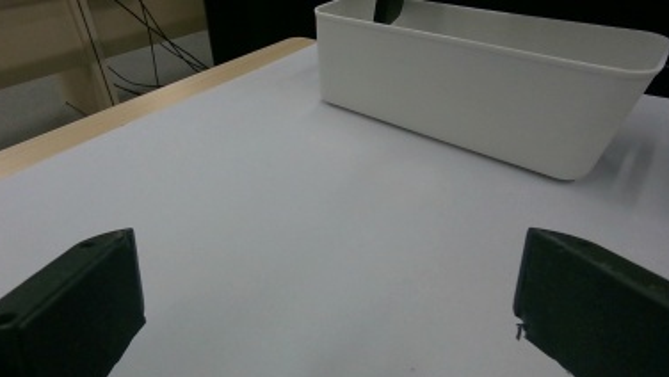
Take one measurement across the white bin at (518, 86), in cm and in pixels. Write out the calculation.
Actual size: about 25.8 cm
Edges: (320, 66), (630, 109)
Size in pixels = sqrt((630 - 320)^2 + (109 - 66)^2) = 313 px
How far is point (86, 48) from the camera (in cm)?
147.9
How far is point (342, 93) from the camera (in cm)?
40.2
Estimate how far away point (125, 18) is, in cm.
147.9
